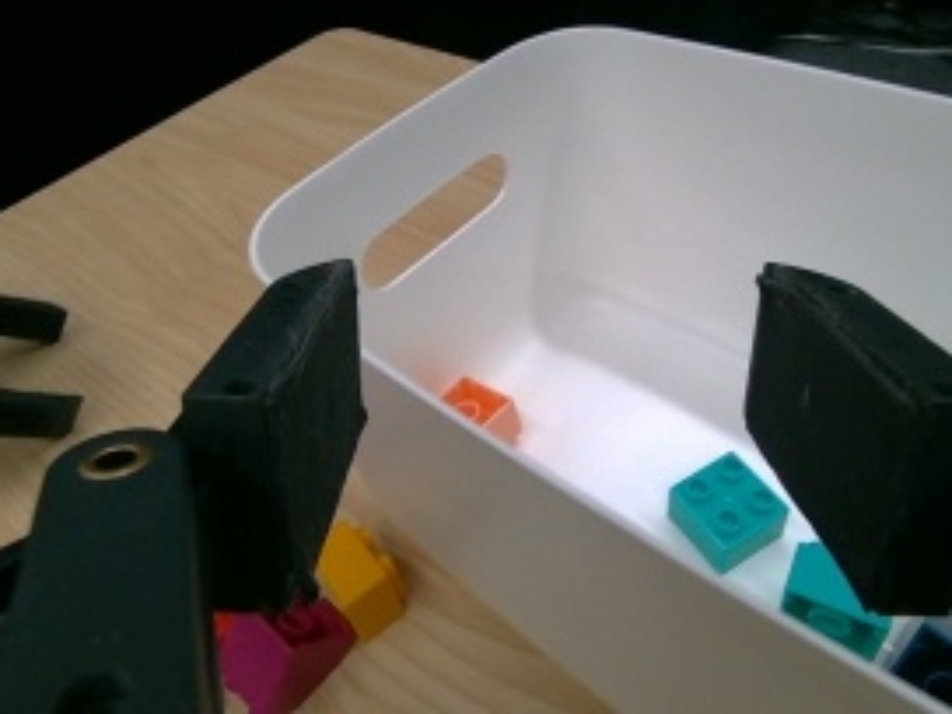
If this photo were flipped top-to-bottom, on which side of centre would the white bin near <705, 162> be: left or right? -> right
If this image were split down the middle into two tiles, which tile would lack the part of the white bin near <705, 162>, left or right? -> left
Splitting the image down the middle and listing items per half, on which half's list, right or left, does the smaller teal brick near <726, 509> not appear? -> left
